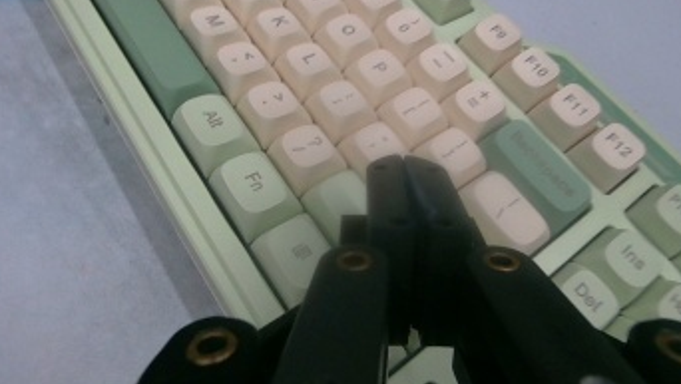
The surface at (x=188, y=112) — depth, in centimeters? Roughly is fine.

13 centimeters from the camera.

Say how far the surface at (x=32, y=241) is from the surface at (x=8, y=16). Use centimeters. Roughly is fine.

It's about 10 centimeters.

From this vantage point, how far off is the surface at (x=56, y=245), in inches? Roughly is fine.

Maybe 5 inches.

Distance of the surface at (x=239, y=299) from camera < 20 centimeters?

yes

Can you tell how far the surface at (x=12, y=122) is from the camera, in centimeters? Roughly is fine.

It's 15 centimeters away.

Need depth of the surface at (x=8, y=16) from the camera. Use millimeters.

Approximately 168 millimeters.

